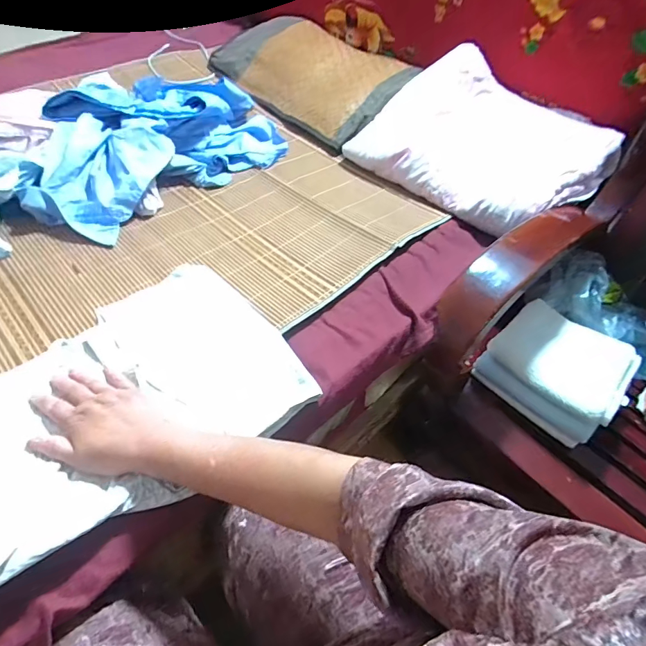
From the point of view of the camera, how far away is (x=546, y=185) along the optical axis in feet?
2.43

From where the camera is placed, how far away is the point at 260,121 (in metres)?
1.00

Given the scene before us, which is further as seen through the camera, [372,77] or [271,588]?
[372,77]

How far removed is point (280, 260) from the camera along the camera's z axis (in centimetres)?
69.6

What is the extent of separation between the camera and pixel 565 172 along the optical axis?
2.565ft

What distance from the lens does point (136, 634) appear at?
15.93 inches

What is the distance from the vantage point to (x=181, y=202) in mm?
809

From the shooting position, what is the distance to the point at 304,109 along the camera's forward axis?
1015mm

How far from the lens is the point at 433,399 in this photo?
0.73 meters

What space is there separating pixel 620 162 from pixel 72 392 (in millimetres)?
1032

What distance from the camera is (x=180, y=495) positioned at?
1.436 ft

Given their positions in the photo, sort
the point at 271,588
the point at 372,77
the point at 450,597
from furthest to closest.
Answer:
1. the point at 372,77
2. the point at 271,588
3. the point at 450,597

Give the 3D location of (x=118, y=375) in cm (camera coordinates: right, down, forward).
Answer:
(-25.3, 6.5, 51.7)

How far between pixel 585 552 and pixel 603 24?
3.183 ft

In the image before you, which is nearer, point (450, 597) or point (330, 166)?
point (450, 597)

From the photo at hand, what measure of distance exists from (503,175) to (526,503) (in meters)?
0.56

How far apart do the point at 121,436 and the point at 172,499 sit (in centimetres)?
8.4

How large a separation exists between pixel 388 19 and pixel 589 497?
1.16 metres

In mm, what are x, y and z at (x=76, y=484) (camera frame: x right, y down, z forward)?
(-251, 165, 424)

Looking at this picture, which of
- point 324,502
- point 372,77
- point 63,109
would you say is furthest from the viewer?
point 372,77

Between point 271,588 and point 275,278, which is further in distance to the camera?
point 275,278

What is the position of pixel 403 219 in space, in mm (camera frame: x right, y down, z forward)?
(148, -189, 761)

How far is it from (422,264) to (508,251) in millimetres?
151
